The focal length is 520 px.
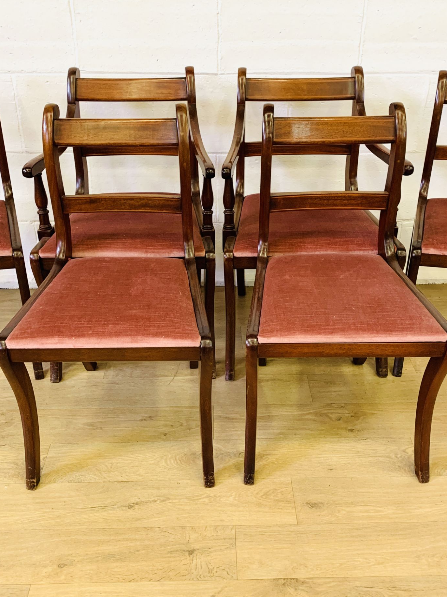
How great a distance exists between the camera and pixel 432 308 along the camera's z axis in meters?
1.34

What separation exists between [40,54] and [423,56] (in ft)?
4.93

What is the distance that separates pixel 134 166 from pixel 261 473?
1.39 meters

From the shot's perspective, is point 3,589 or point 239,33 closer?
point 3,589

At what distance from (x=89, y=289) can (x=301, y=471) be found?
2.52ft

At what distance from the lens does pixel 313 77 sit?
210 cm

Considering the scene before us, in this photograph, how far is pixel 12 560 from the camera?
123 cm

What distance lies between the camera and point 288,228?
171cm

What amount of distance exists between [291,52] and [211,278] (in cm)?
103

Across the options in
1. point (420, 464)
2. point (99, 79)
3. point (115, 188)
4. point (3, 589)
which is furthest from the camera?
point (115, 188)

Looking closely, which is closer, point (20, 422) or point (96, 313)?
point (96, 313)

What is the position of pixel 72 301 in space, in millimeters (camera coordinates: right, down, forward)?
(-381, 8, 1323)

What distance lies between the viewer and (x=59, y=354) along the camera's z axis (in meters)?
1.25

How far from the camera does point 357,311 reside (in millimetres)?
1293

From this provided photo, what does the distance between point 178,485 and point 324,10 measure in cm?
177

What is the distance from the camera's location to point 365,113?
1.95 metres

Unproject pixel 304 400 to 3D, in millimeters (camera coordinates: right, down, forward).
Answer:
(270, 339, 1743)

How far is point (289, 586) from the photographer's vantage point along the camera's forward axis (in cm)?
117

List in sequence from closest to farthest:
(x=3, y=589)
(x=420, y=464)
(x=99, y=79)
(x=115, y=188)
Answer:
(x=3, y=589)
(x=420, y=464)
(x=99, y=79)
(x=115, y=188)

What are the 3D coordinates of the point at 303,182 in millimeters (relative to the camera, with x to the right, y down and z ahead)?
(351, -505, 2281)

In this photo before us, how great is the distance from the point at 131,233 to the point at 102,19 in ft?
2.99

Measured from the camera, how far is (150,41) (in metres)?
2.02
